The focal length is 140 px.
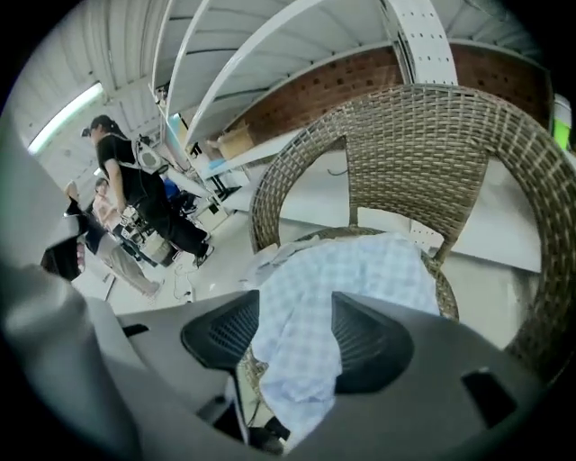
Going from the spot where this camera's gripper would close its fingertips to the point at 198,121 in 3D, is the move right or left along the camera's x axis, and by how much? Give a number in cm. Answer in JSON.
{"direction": "left", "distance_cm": 66.1}

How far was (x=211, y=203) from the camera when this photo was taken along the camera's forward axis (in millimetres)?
1751

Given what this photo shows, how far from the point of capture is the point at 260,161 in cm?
161.6

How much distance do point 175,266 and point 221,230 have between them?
2.483ft

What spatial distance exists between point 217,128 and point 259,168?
28.73 inches

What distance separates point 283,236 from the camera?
101.9cm

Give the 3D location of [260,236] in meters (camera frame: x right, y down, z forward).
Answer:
(-0.078, 0.021, 0.330)

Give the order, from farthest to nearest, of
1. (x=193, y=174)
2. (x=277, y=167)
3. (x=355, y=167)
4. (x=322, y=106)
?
(x=193, y=174)
(x=322, y=106)
(x=277, y=167)
(x=355, y=167)

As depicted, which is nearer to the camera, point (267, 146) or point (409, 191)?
point (409, 191)

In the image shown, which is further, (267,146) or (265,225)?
(267,146)

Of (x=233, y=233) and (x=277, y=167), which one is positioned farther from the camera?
(x=233, y=233)

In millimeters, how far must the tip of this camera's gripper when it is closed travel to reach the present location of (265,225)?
244

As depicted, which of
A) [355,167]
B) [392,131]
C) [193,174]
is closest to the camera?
[392,131]

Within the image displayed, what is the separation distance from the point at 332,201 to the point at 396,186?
0.579 meters

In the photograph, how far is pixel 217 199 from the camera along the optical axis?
1.658 metres

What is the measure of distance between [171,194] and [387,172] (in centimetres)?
307.6

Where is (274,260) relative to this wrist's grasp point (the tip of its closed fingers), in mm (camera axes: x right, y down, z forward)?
(-29, 16, 173)

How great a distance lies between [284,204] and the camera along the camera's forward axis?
0.998 m

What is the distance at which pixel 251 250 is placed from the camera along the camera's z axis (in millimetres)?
1035

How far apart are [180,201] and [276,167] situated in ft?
9.872

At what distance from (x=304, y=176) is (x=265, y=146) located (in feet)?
1.914

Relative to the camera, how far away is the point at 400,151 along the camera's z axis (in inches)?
7.88

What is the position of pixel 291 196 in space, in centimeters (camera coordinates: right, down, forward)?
(-0.8, -24.4, 105.1)

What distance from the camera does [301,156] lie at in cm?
30.9

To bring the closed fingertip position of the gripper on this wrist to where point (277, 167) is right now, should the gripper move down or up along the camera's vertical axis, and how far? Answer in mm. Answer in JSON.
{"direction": "up", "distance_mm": 203}

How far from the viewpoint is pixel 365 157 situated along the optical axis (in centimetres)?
25.5

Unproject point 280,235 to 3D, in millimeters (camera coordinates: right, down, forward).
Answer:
(-91, 59, 1037)
